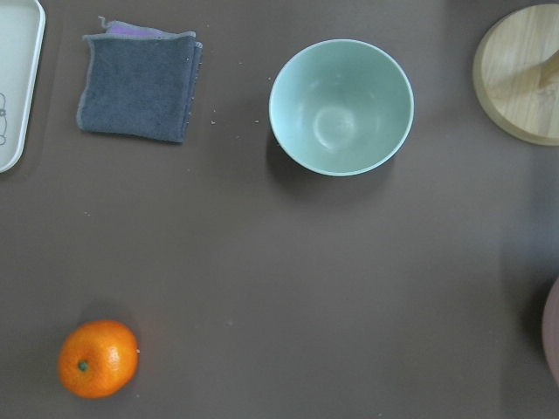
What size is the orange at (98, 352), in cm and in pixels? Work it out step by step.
Real span ~ 7.0 cm
Endpoints: (98, 320), (98, 396)
Span in pixels = 396 - 320 = 76 px
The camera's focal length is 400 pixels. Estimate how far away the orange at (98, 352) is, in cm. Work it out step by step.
Distance = focal length * real span / span in pixels = 400 * 7.0 / 76 = 36.8 cm
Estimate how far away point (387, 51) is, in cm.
44.1
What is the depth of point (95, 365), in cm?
37.7
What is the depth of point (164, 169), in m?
0.450
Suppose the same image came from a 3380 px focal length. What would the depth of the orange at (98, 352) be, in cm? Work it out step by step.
Distance = focal length * real span / span in pixels = 3380 * 7.0 / 76 = 311.3 cm
